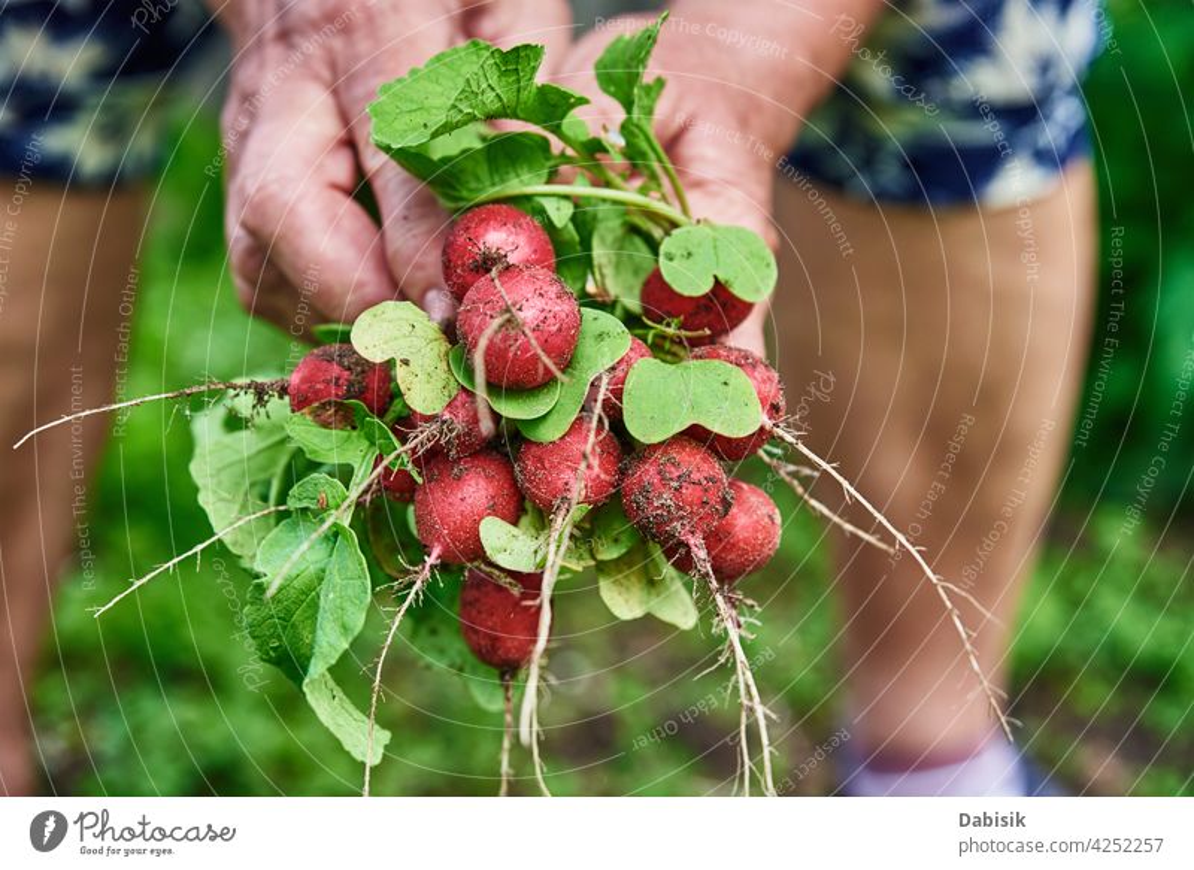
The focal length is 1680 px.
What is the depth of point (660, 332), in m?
0.40
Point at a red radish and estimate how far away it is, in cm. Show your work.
Location: (520, 326)
Edges: (493, 276), (549, 379)
Size in the image = sqrt((549 - 493)^2 + (379 - 276)^2) = 117 px
Actual size: about 2.5 cm
Depth = focal length * actual size / size in the image = 1680 * 2.5 / 117 = 35.9 cm
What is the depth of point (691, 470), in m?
0.37
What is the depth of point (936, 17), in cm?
53.2
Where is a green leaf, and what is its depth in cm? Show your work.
Location: (314, 620)
Edges: (293, 518), (358, 760)
Size in the image = sqrt((358 - 293)^2 + (760 - 518)^2) = 251 px
Actual size: about 5.5 cm
Depth = focal length * actual size / size in the image = 1680 * 5.5 / 251 = 36.8 cm
